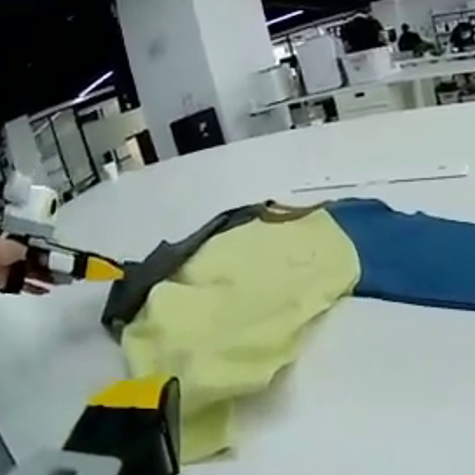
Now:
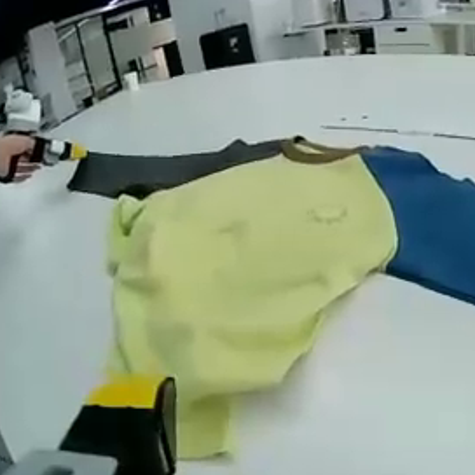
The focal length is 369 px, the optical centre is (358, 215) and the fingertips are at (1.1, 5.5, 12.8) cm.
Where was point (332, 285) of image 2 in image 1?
[308, 308]
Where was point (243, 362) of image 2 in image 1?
[236, 370]
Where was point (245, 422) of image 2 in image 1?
[242, 424]
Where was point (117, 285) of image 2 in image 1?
[126, 336]
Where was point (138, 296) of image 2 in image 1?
[142, 340]
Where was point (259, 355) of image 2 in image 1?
[249, 364]
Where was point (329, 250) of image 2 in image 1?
[302, 284]
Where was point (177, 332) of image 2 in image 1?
[178, 356]
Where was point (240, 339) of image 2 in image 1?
[232, 354]
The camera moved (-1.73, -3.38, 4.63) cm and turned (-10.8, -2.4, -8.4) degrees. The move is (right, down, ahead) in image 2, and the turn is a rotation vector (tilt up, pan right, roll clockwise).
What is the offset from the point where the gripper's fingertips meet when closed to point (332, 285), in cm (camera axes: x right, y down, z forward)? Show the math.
Match in image 1: (308, 308)
Lens distortion: small
Corrected for the turn = (308, 308) rotated by (10.8, 2.4, 8.4) degrees = (317, 230)
Disparity in y = 230 - 285 = -55 px
Pixels from centre = 230 - 215 = 15 px
Depth = (focal length * move down - pixels from centre * move ahead) / disparity = (369 * (-3.38) - 15 * 4.63) / (-55) = (-1247.22 - 69.45) / (-55) = -1316.67 / (-55) = 23.9 cm
Right of the camera = (x - centre x) * depth / focal length = (332 - 358) * 23.9 / 369 = -1.7 cm
Down from the camera = (y - centre y) * depth / focal length = (285 - 215) * 23.9 / 369 = 4.5 cm
From the fingertips = (right, down, depth) - fingertips = (-1.7, 4.5, 23.9) - (1.1, 5.5, 12.8) = (-2.8, -1.0, 11.1) cm
Would the fingertips close on that exact spot? no
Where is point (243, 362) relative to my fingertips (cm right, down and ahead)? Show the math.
Match in image 1: (236, 370)
Lens distortion: noticeable, but triangulation still works here
Corrected for the turn = (236, 370) rotated by (10.8, 2.4, 8.4) degrees = (244, 275)
Disparity in y = 275 - 362 = -87 px
Pixels from centre = 275 - 215 = 60 px
Depth = (focal length * move down - pixels from centre * move ahead) / disparity = (369 * (-3.38) - 60 * 4.63) / (-87) = (-1247.22 - 277.8) / (-87) = -1525.02 / (-87) = 17.5 cm
Right of the camera ≈ -6.0 cm
Down from the camera ≈ 7.7 cm
From the fingertips = (right, down, depth) - fingertips = (-6.0, 7.7, 17.5) - (1.1, 5.5, 12.8) = (-7.1, 2.2, 4.7) cm
Would the fingertips close on that exact spot? no
